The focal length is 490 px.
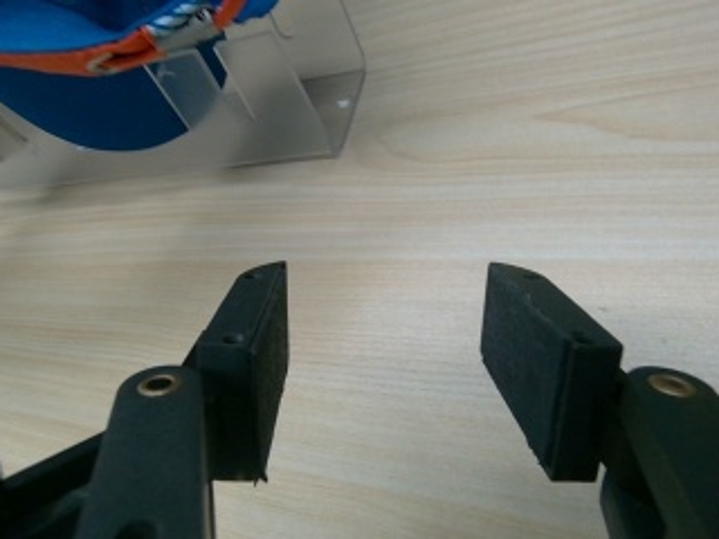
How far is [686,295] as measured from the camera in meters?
0.145

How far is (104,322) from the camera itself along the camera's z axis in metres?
0.229

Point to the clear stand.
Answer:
(286,102)

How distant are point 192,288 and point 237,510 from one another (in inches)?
3.97

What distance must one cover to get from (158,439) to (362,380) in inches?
4.45

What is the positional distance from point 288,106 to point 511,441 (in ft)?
0.524

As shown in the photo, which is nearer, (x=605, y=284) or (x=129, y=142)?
(x=605, y=284)

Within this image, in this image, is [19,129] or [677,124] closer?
[677,124]

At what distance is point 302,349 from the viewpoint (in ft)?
0.597

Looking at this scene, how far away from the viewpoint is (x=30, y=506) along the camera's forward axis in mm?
61

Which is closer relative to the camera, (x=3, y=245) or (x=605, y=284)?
(x=605, y=284)

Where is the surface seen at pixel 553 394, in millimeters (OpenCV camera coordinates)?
(30, 19, 77)

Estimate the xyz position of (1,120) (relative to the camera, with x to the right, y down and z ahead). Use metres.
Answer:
(-0.203, -0.085, 0.268)

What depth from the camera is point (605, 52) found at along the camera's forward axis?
20.6 cm

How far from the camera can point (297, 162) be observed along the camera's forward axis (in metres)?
0.239

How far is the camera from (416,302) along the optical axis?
0.175m

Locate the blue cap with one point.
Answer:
(50, 68)

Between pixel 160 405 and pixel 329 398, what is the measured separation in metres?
0.108

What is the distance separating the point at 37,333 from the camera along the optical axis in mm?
243
